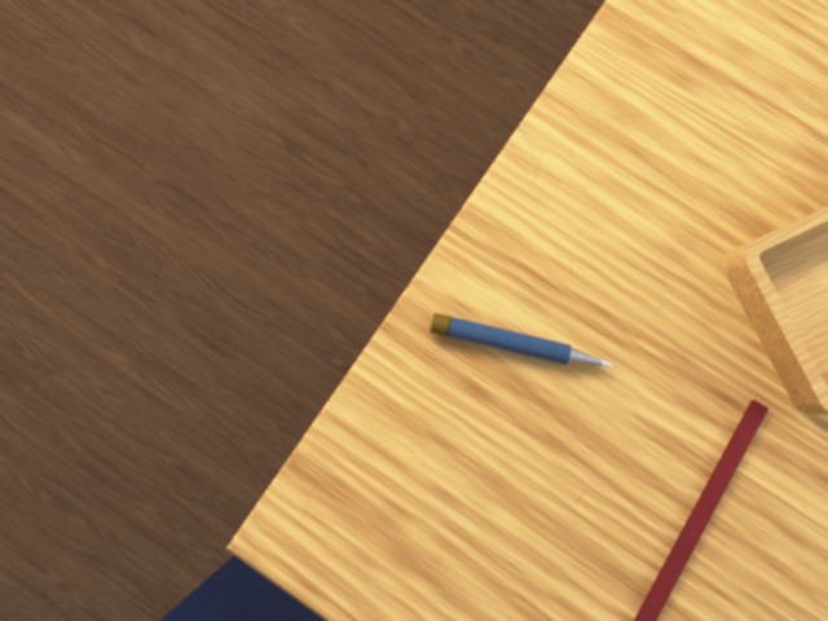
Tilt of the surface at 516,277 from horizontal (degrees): 0 deg
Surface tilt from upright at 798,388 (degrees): 0 deg
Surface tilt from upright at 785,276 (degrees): 90 deg
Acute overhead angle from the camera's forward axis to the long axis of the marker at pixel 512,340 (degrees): 78 deg
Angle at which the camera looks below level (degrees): 83 deg
